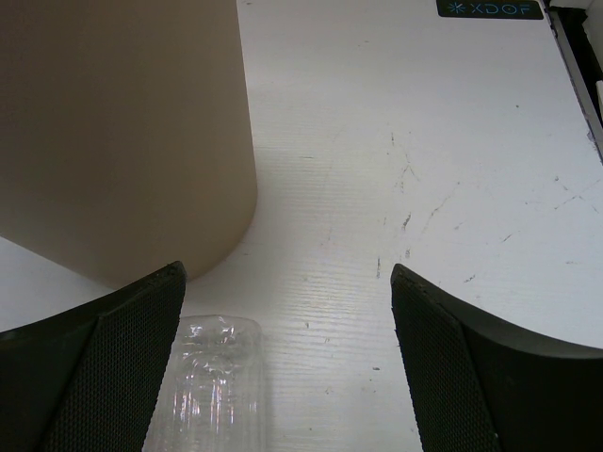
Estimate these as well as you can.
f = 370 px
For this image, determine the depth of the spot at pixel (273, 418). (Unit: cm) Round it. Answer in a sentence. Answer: In camera coordinates, the spot at pixel (273, 418) has a depth of 22 cm.
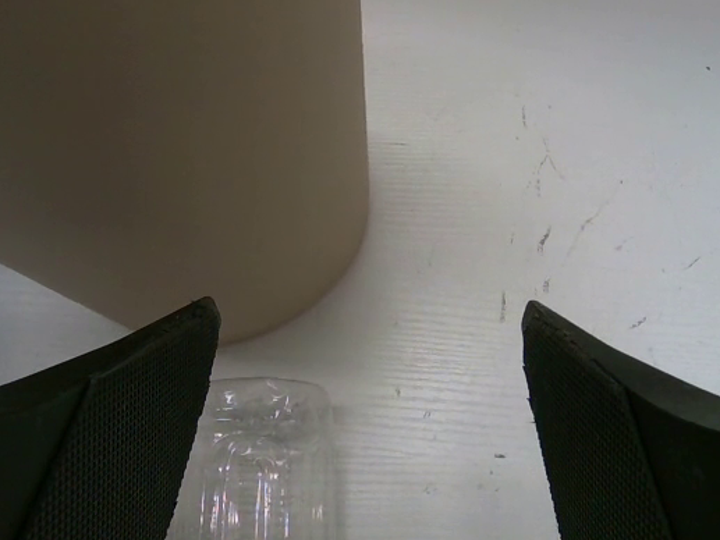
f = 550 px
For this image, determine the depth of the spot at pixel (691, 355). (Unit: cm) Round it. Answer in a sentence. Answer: In camera coordinates, the spot at pixel (691, 355) has a depth of 24 cm.
